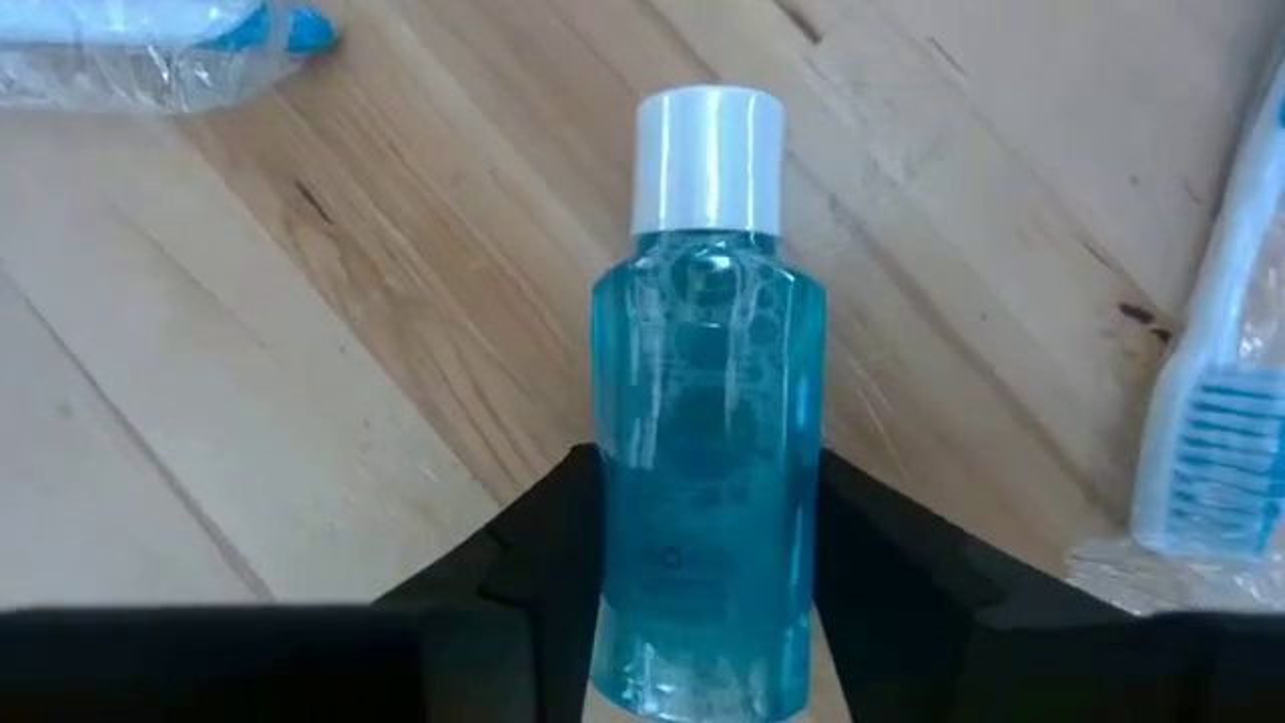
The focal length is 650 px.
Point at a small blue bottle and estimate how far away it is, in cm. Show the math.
Location: (705, 402)
Endpoints: (593, 403), (822, 403)
Apparent size = 822 − 593 = 229 px
True size ≈ 3.2 cm
Distance from the camera = focal length × true size / apparent size = 650 × 3.2 / 229 = 9.1 cm
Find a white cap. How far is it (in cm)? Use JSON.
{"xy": [709, 157], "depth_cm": 8.6}
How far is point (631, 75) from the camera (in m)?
0.099
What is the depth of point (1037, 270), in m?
0.096
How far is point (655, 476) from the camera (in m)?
0.086
